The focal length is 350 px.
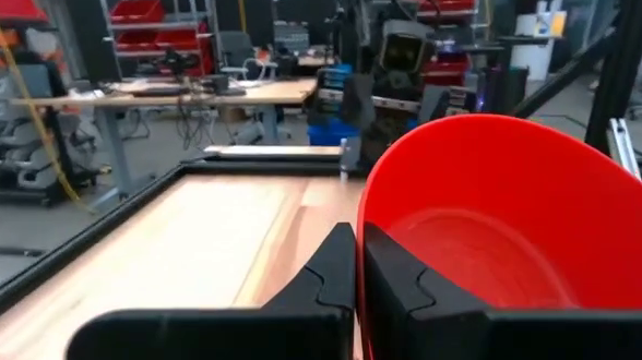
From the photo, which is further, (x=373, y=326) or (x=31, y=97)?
(x=31, y=97)

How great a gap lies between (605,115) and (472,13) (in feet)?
11.081

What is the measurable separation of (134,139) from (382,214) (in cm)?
438.7

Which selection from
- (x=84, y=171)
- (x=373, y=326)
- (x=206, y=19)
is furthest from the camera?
(x=206, y=19)

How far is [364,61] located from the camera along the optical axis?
1.618ft

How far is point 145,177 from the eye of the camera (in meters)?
2.879

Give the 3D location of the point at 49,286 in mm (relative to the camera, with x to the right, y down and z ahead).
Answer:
(-304, 119, 394)

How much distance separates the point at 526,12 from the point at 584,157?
12.955 ft

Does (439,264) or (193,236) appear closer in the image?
(439,264)

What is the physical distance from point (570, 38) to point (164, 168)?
4000mm

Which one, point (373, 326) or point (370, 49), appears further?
point (370, 49)

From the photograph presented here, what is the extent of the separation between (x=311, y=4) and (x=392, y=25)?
4.292m

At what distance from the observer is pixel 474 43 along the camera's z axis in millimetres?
3473

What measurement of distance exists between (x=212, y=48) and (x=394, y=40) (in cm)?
438.3

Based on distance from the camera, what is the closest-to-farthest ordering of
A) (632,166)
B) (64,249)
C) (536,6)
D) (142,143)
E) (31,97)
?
1. (64,249)
2. (632,166)
3. (31,97)
4. (536,6)
5. (142,143)

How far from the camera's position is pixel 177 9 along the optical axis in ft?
14.131

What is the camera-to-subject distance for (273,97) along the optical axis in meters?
2.001

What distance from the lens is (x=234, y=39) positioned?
11.206 feet

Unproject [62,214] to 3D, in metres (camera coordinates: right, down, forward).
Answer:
(-1.825, 0.244, 2.490)

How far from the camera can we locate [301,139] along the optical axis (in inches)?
123.75

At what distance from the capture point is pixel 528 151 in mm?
146

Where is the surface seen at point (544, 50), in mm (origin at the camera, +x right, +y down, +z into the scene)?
(2148, -1244, 3354)

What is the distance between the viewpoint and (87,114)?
10.330 feet
